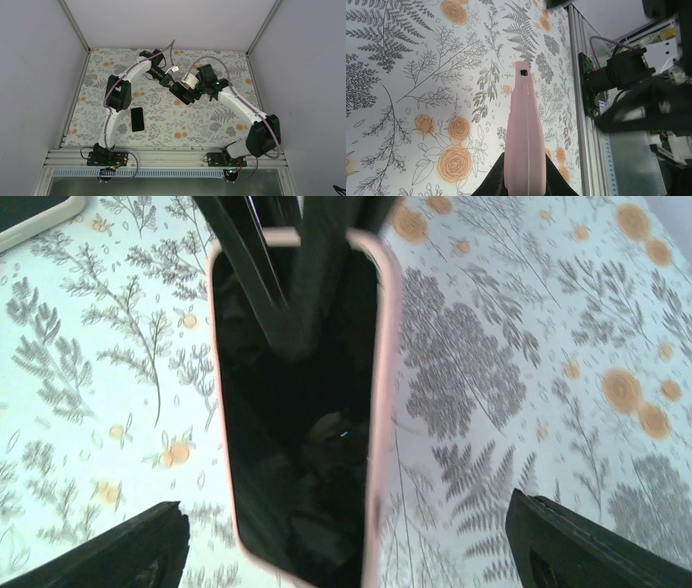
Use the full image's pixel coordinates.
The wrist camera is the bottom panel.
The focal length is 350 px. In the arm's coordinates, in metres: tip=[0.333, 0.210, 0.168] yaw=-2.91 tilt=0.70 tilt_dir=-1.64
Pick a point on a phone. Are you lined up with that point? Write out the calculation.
Phone: at (297, 441)
Where the gripper would land if lowered straight down: (330, 506)
Gap right in the image ~ -0.013 m
Gap up in the image ~ 0.025 m
Image right, in the arm's axes = (cos(yaw), sin(yaw)) = (cos(-2.91), sin(-2.91)) = (-0.973, -0.230)
Image up, in the arm's axes = (-sin(yaw), cos(yaw)) = (0.230, -0.973)
Move = gap right * image right + gap up * image up = -0.013 * (-0.973, -0.230) + 0.025 * (0.230, -0.973) = (0.018, -0.021) m
New position = tip + move = (0.333, 0.210) + (0.018, -0.021) = (0.351, 0.189) m
Length of the move = sqrt(0.018**2 + (-0.021)**2) = 0.028 m
Lined up (within 0.02 m)? 0.028 >= 0.02, so no
